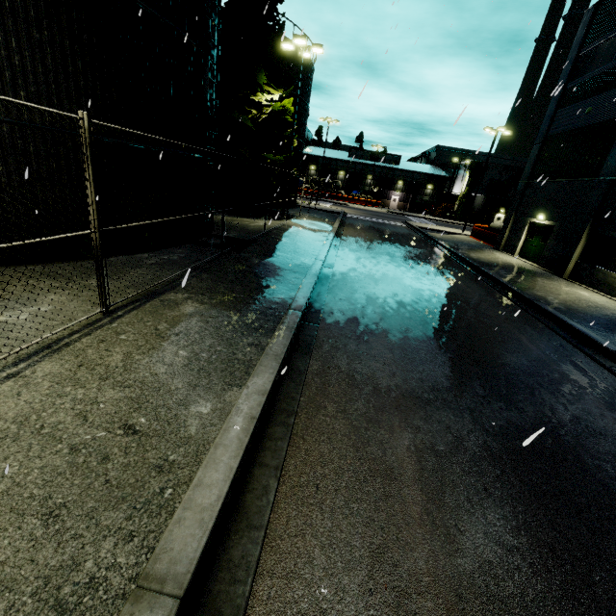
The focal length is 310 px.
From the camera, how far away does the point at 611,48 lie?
55.7 feet

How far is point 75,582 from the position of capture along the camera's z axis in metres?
2.34

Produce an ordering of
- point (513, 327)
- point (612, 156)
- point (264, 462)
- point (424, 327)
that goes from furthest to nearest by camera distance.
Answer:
point (612, 156) > point (513, 327) > point (424, 327) > point (264, 462)

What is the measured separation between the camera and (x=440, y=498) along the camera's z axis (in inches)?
129

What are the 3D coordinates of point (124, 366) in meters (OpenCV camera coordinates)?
(-2.64, 0.84, 4.43)

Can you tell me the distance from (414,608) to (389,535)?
0.53 m

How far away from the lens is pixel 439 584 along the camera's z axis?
2.54 meters

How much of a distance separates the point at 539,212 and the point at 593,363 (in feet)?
57.2

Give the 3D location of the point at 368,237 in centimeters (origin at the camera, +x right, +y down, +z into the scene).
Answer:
(407, -478, 2083)

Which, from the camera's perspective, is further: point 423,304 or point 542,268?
point 542,268

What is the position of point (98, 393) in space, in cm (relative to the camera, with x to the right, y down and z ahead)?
(-265, 108, 390)

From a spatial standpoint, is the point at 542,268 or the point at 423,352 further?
the point at 542,268

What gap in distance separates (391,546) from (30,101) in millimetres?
9660

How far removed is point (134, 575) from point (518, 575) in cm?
324

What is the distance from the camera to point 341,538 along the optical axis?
2.76 metres

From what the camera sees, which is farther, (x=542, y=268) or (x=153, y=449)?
(x=542, y=268)

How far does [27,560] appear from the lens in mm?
2381

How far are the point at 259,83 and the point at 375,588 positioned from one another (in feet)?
80.7

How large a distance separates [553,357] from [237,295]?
7634 mm

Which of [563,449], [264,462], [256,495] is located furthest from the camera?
[563,449]

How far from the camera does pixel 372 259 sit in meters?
14.3

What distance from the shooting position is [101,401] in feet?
12.4

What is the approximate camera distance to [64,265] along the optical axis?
7.43 m
